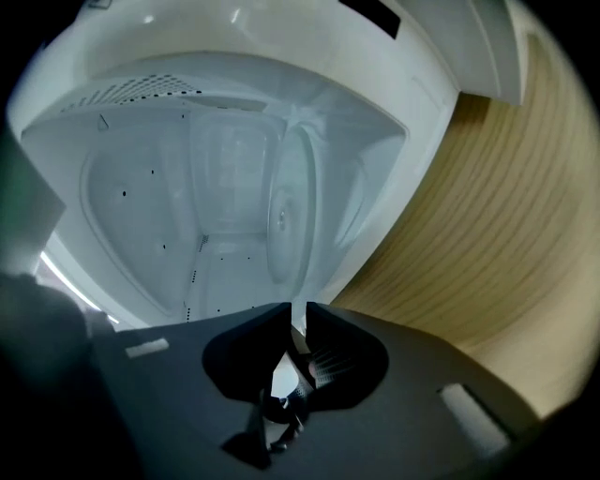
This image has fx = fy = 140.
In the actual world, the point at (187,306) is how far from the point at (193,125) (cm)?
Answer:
30.5cm
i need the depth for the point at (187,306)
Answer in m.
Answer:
0.184m
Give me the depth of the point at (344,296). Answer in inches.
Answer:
6.1in
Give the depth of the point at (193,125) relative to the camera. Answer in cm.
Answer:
16.8cm
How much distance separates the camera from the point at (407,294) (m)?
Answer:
0.087m
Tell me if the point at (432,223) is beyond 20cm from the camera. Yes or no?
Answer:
No
